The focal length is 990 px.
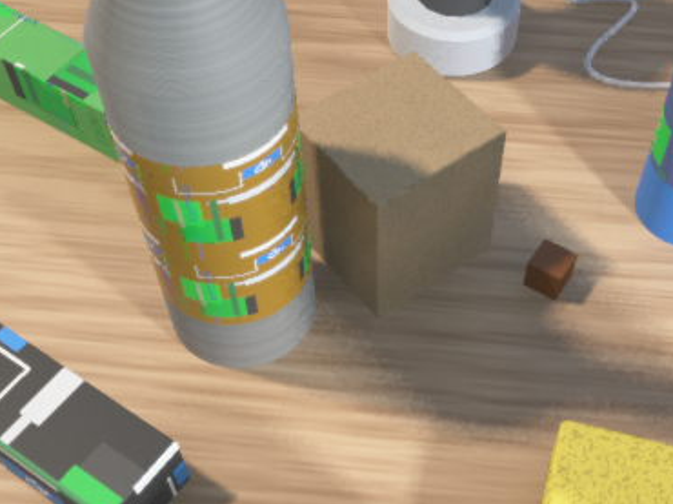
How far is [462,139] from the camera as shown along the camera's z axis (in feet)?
1.538

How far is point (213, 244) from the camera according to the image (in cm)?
42.3

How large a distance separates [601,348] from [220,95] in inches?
9.86

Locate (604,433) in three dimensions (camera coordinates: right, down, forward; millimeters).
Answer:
(119, 81, 431)

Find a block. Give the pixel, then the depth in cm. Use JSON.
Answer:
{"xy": [550, 268], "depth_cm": 51.0}

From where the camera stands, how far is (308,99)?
2.031 feet

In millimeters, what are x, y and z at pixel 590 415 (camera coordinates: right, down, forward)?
(125, 80, 479)

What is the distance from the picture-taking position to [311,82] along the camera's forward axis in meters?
0.628

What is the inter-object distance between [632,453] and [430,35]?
29.1 centimetres

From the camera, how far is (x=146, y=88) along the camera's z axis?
356mm

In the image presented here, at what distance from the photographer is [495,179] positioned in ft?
1.626

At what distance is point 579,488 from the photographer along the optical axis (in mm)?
416

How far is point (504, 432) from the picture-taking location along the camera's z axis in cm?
47.6
